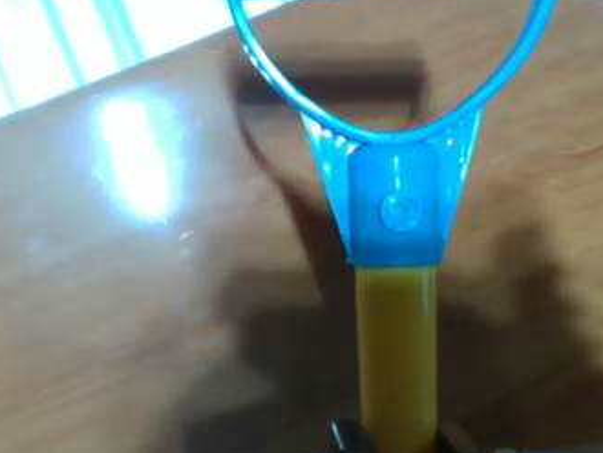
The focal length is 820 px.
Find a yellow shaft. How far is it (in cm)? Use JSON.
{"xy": [395, 289], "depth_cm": 15.7}
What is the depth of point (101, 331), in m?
0.341
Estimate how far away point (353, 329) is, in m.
0.352
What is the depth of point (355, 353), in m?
0.352
